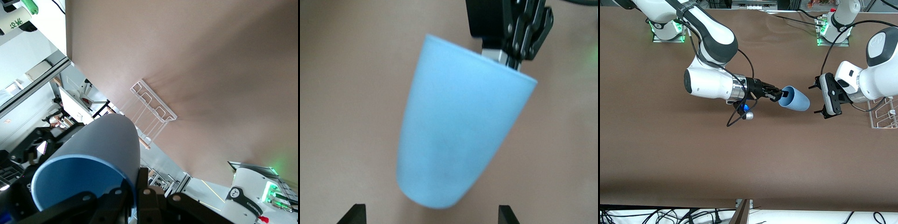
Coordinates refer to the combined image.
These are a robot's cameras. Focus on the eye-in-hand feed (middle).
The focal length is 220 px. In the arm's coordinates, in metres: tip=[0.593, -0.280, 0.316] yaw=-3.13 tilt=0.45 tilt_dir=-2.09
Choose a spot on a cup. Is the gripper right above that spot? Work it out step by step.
Cup: pixel (457, 138)
Going straight down, the gripper lands at: (424, 205)
Gap right in the image ≈ 0.019 m
Gap up in the image ≈ 0.052 m
Image right, in the arm's axes = (cos(yaw), sin(yaw)) = (cos(-3.13), sin(-3.13)) = (-1.000, -0.012)
Image up, in the arm's axes = (-sin(yaw), cos(yaw)) = (0.012, -1.000)
Move = gap right × image right + gap up × image up = 0.019 × (-1.000, -0.012) + 0.052 × (0.012, -1.000) = (-0.018, -0.052) m
Goal = tip + move = (0.593, -0.280) + (-0.018, -0.052) = (0.575, -0.332) m
Length of the move = √((-0.018)² + (-0.052)²) = 0.055 m
Lined up (within 0.02 m)? 0.055 ≥ 0.02, so no
